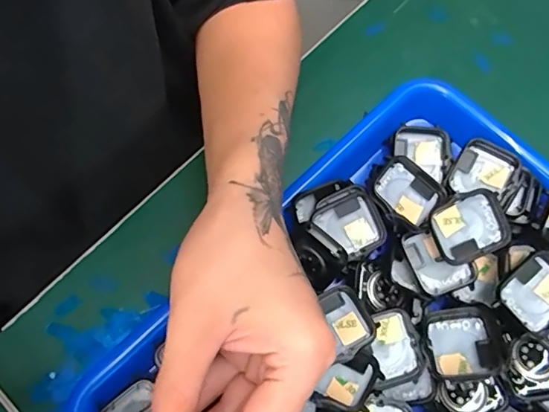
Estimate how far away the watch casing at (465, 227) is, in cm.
28.4
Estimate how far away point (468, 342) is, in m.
0.265
